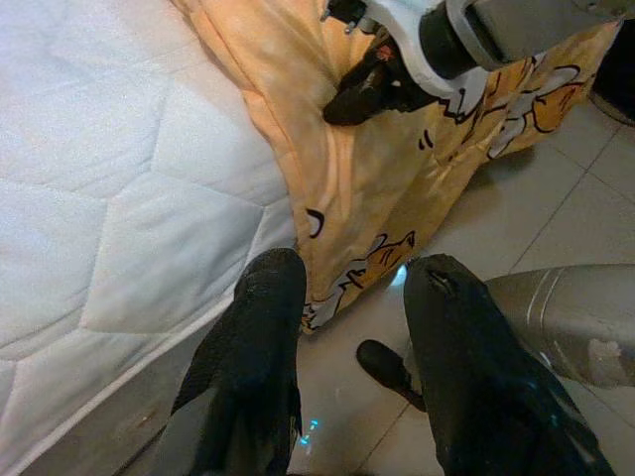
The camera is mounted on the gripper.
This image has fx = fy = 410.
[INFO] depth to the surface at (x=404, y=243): 69.4 centimetres
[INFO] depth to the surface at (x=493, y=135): 61.9 centimetres
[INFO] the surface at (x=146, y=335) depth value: 28.8 centimetres
